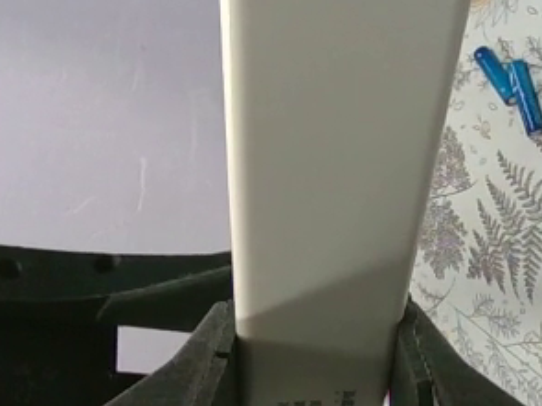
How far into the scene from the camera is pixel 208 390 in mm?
101

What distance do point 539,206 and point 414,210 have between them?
12.54 inches

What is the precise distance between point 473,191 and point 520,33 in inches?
4.11

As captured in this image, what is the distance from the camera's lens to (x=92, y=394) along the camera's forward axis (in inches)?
9.89

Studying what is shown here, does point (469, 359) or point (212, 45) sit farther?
point (212, 45)

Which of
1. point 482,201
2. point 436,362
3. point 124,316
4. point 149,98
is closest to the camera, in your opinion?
point 436,362

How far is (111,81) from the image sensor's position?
76.9cm

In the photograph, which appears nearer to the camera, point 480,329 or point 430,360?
point 430,360

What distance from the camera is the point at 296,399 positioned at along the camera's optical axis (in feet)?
0.442

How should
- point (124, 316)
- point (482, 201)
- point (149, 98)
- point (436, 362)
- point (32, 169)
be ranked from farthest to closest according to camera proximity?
point (149, 98), point (32, 169), point (482, 201), point (124, 316), point (436, 362)

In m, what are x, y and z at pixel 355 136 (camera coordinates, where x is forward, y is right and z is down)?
(0.094, 0.011, -0.009)

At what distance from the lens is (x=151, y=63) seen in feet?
2.577

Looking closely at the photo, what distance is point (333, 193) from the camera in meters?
0.100

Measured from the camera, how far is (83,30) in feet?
2.513

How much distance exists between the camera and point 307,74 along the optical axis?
8.7 cm

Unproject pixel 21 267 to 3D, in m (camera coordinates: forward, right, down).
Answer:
(0.252, -0.085, 0.022)

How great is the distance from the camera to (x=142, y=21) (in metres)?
0.787

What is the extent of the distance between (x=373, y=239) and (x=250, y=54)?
37 millimetres

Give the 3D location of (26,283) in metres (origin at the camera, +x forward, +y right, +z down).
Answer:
(0.248, -0.082, 0.027)

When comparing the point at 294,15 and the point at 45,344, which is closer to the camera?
the point at 294,15

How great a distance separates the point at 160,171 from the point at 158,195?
2.5 cm

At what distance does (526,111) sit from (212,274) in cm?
23.0

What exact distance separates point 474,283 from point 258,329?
0.365 metres
